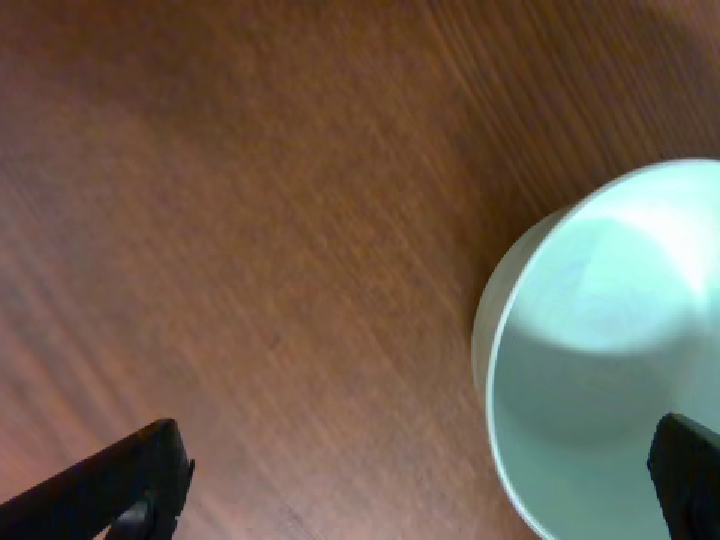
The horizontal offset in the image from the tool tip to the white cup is 0.09 m right.
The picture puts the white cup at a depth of 0.19 m.
